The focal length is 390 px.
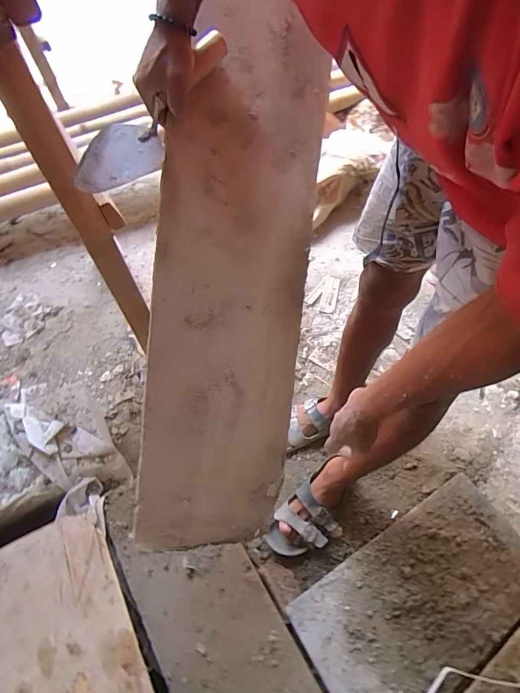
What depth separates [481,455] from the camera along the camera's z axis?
1.003m

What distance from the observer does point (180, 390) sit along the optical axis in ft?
1.896

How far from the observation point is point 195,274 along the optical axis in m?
0.579

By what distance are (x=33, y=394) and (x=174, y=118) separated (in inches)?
33.03

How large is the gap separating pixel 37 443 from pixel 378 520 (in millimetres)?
754

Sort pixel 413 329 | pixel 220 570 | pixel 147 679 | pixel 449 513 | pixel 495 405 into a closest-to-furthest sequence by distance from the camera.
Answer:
1. pixel 147 679
2. pixel 220 570
3. pixel 449 513
4. pixel 495 405
5. pixel 413 329

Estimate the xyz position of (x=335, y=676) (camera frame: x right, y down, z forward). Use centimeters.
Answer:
(13.7, 59.9, 70.8)

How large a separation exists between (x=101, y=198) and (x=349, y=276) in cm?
89.7

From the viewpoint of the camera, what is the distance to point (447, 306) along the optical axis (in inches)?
20.19

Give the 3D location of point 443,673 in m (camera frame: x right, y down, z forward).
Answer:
(0.333, 0.594, 0.708)

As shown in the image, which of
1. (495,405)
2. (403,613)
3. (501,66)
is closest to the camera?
(501,66)

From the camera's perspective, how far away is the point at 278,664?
62.0cm

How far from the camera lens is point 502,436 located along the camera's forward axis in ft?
3.406

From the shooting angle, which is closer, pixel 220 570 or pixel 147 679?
pixel 147 679

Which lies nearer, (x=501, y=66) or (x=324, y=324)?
(x=501, y=66)

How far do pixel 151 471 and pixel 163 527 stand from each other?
97 mm

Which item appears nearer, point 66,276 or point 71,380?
point 71,380

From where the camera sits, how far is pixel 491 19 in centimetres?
15.4

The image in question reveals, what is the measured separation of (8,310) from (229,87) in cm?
100.1

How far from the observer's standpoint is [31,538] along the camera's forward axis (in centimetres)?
71.7

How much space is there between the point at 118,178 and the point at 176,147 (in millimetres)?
97

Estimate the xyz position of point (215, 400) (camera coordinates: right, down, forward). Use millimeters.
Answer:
(-70, 84, 606)

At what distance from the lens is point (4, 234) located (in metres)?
1.520
